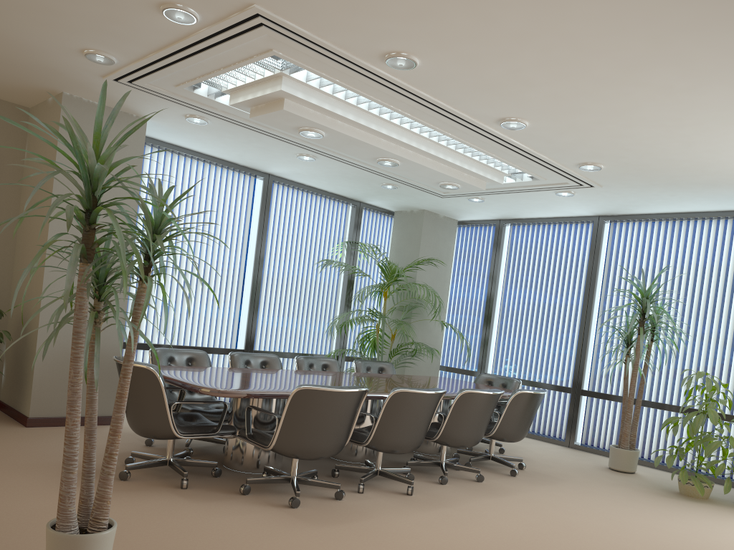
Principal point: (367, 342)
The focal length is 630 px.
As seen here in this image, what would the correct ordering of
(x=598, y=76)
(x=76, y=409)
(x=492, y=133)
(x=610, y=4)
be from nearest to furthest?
1. (x=76, y=409)
2. (x=610, y=4)
3. (x=598, y=76)
4. (x=492, y=133)

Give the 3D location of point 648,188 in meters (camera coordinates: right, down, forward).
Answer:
(2.92, -1.59, 6.56)

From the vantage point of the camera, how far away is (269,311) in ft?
27.7

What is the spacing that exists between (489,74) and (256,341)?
5.02m

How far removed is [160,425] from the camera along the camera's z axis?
4.37 m

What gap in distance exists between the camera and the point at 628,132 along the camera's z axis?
4.95 m

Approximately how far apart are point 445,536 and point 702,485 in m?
3.22

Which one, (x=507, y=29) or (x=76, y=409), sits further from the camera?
(x=507, y=29)

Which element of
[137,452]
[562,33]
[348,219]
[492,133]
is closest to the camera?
[562,33]

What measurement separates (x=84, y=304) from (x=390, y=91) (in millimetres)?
3137

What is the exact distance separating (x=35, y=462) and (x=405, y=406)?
109 inches

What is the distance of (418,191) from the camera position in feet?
26.3

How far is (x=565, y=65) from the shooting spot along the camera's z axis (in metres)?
3.91

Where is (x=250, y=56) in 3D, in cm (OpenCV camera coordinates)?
(-80, -197, 436)

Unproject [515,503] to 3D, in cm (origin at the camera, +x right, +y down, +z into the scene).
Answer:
(121, 131, 514)

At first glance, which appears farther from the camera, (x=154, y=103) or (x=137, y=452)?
(x=154, y=103)

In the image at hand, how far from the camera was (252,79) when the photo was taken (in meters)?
4.83

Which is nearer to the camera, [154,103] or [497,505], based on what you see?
[497,505]

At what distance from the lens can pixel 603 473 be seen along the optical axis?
681cm

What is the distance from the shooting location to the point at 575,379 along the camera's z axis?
27.1 ft

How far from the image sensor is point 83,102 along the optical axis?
5782 millimetres

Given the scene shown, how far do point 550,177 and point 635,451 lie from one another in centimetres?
313

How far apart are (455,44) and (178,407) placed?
132 inches
